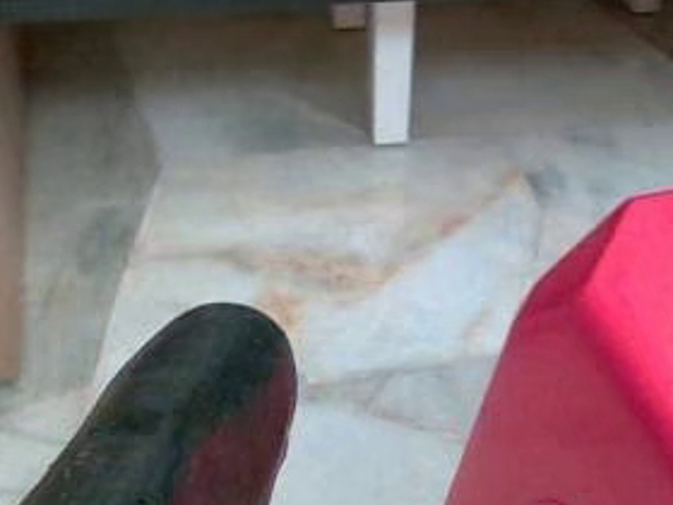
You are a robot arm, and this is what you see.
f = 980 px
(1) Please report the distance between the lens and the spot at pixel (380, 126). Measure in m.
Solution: 1.049 metres
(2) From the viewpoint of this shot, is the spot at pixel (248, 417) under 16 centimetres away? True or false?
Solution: True
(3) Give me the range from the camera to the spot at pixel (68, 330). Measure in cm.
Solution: 86.9 centimetres
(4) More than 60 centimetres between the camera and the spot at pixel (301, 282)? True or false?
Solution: True
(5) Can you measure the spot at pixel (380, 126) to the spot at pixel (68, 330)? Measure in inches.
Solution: 15.2 inches
